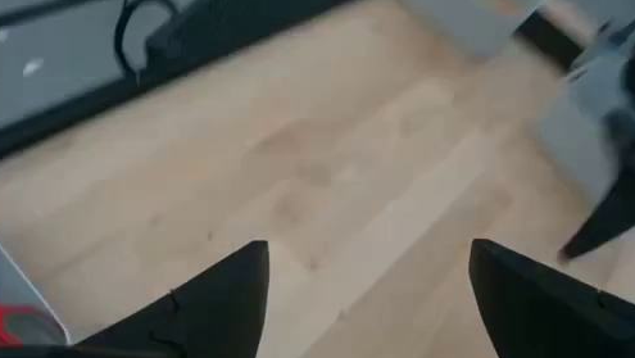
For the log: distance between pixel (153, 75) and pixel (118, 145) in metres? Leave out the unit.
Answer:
0.085
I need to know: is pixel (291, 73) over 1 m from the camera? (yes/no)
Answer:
no
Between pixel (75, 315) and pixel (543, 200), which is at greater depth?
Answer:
pixel (543, 200)
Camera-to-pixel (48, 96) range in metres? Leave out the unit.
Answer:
1.378
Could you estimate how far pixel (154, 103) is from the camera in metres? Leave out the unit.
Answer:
0.441
